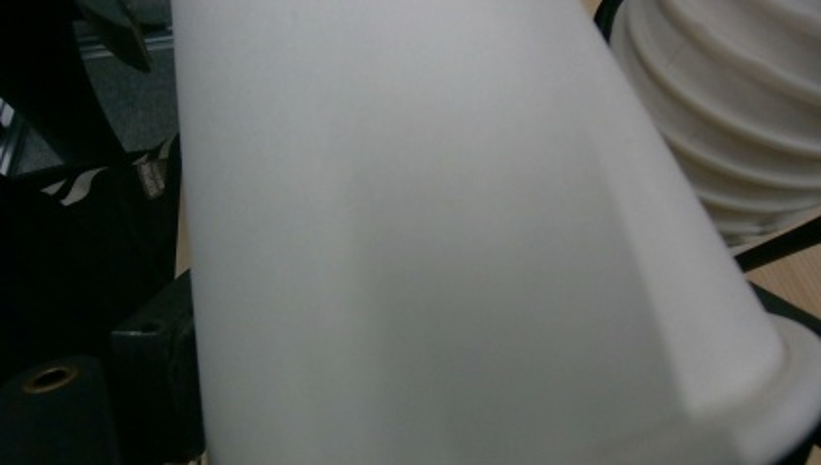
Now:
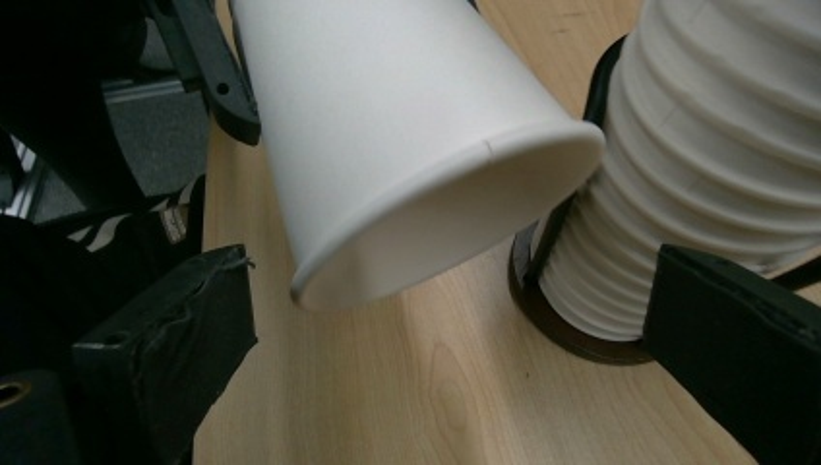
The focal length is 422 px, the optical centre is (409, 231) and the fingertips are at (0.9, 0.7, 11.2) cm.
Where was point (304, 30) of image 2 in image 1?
out of view
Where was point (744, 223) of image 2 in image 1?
[747, 176]
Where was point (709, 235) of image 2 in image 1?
[710, 190]
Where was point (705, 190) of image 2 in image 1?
[709, 140]
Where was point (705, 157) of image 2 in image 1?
[712, 100]
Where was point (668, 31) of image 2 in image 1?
out of view
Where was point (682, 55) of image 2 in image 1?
out of view
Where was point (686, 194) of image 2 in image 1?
[687, 144]
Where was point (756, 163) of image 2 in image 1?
[767, 105]
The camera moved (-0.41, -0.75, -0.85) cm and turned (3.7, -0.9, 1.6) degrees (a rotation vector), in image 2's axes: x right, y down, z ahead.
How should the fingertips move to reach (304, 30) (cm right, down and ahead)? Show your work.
In image 1: out of view, so can't triangulate
Depth by eye ≈ 9.3 cm
Right of the camera = (x - centre x) * depth / focal length = (304 - 409) * 9.3 / 422 = -2.3 cm
Down from the camera = (y - centre y) * depth / focal length = (30 - 231) * 9.3 / 422 = -4.4 cm
From the fingertips = (right, down, depth) - fingertips = (-2.3, -4.4, 9.3) - (0.9, 0.7, 11.2) = (-3.2, -5.1, -1.9) cm
If I closed now, would that point be between the fingertips? no
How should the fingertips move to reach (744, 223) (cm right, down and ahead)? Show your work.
In image 1: (747, 176)
Lens distortion: small
Corrected for the turn = (747, 176) rotated by (-3.7, 0.9, -1.6) degrees = (754, 193)
Parallax in y = 193 - 223 = -30 px
Pixels from centre = 193 - 231 = -38 px
Depth = (focal length * move down - pixels from centre * move ahead) / parallax = (422 * (-0.75) - (-38) * (-0.85)) / (-30) = (-316.5 - 32.3) / (-30) = -348.8 / (-30) = 11.6 cm
Right of the camera = (x - centre x) * depth / focal length = (744 - 409) * 11.6 / 422 = 9.2 cm
Down from the camera = (y - centre y) * depth / focal length = (223 - 231) * 11.6 / 422 = -0.2 cm
From the fingertips = (right, down, depth) - fingertips = (9.2, -0.2, 11.6) - (0.9, 0.7, 11.2) = (8.3, -0.9, 0.4) cm
If I closed now, would that point be between the fingertips? no
